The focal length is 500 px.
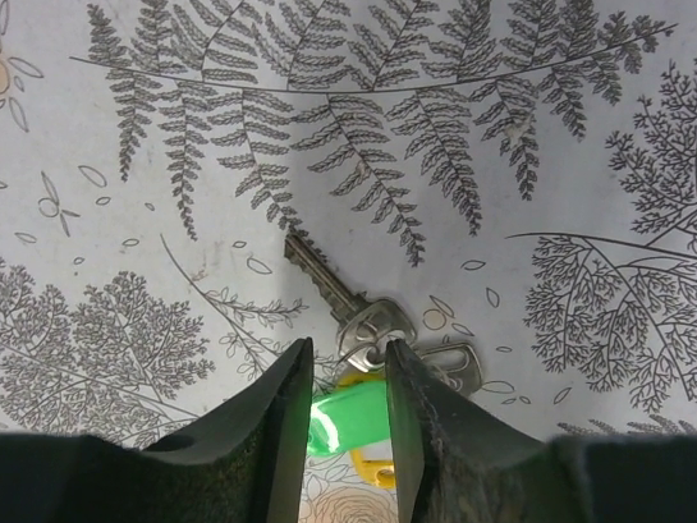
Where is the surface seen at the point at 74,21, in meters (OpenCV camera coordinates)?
(-0.079, -0.069, 0.146)

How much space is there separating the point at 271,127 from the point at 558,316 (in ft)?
0.340

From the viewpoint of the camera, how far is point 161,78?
148 mm

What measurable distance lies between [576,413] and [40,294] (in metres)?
0.189

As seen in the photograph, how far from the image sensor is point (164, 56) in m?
0.146

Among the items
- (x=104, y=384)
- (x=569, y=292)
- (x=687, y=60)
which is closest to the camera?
(x=687, y=60)

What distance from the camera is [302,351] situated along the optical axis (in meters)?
0.130

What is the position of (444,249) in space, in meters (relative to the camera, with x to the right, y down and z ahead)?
(0.029, -0.003, 0.152)

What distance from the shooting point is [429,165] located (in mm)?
145

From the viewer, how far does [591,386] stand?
158 millimetres

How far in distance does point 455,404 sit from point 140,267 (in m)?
0.119

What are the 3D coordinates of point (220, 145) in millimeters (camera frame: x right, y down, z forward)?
(-38, -35, 151)

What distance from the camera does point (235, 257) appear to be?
0.530 ft

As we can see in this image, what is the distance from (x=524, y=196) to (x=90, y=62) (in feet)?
0.436

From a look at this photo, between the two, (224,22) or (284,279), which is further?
(284,279)

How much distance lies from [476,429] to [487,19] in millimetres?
105

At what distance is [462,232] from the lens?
0.490ft

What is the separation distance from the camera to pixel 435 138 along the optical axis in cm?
14.3

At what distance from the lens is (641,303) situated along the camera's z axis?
14.8 centimetres

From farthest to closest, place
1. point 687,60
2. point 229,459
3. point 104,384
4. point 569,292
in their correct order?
point 104,384 > point 569,292 > point 687,60 > point 229,459

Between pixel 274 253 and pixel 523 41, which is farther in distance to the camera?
pixel 274 253

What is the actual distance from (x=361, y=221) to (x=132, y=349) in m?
0.095
